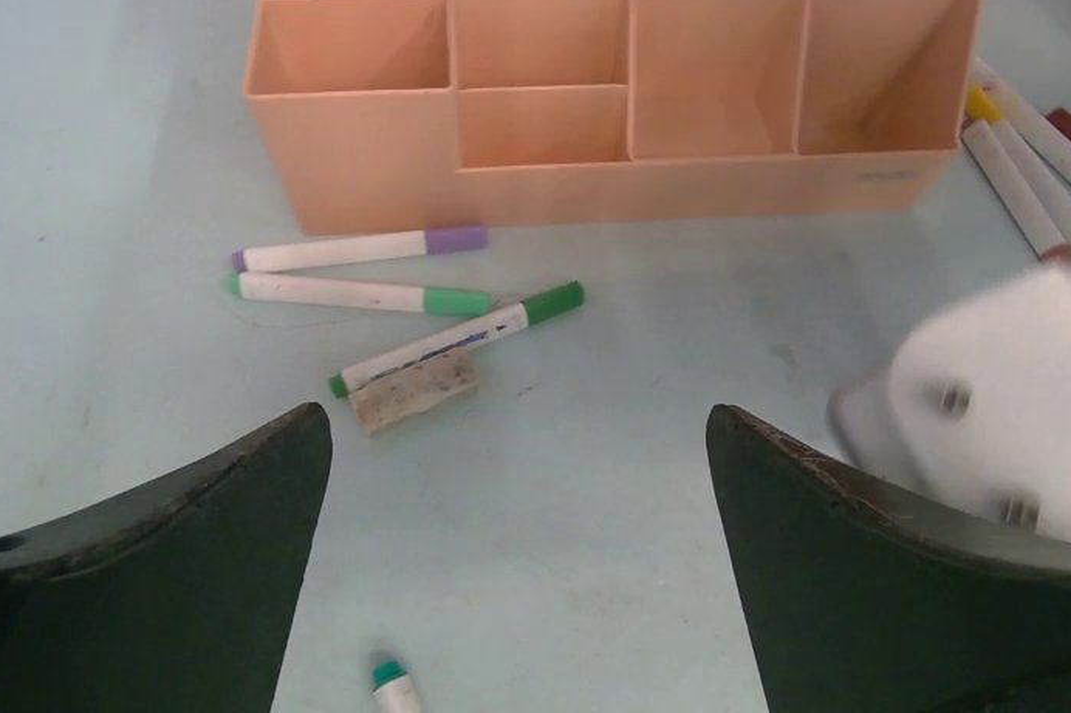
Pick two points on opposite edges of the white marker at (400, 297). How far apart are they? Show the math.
True size ≈ 12.2 cm
Edges: (231, 284), (492, 305)
Size in the image = √((492 − 231)² + (305 − 284)²) = 262 px
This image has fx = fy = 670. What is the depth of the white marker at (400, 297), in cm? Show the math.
Distance = focal length × true size / size in the image = 670 × 12.2 / 262 = 31.2 cm
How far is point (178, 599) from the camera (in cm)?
8.7
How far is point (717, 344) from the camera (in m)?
0.312
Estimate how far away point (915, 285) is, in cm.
33.1
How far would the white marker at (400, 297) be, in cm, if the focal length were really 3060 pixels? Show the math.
Distance = focal length × true size / size in the image = 3060 × 12.2 / 262 = 142.5 cm
